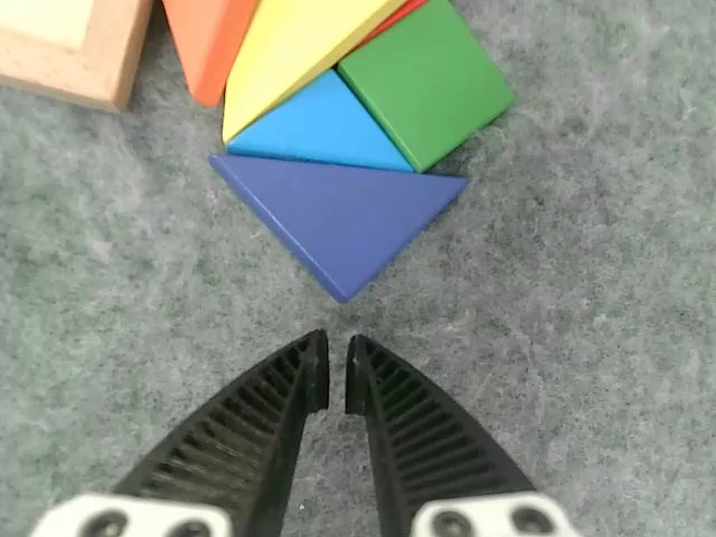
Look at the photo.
As the crow flies, the green square @ (x=426, y=77) to the spot at (x=590, y=380) is 9.8 cm.
In camera coordinates, the spot at (x=253, y=165) has a depth of 12.2 cm.
From the spot at (x=292, y=351) to the spot at (x=529, y=267) it is 7.4 cm.
The distance from the camera to the green square @ (x=426, y=77) comes out to 13.4 cm.
The spot at (x=590, y=380) has a depth from the camera of 14.9 cm.
The spot at (x=529, y=267) lies at roughly 14.6 cm from the camera.
